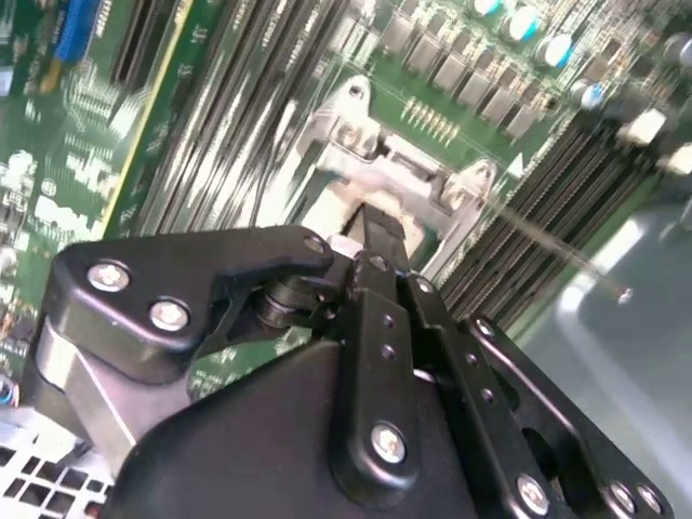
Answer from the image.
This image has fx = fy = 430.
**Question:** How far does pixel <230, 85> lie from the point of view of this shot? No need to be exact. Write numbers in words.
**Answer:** fifteen centimetres

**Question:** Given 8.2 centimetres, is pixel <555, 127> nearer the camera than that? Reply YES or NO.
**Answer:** NO

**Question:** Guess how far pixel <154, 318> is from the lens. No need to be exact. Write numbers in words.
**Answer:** seven centimetres

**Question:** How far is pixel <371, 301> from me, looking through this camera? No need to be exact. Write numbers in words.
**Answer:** ten centimetres

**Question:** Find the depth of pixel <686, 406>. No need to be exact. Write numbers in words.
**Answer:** thirteen centimetres

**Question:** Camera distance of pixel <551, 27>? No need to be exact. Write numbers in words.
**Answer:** fourteen centimetres

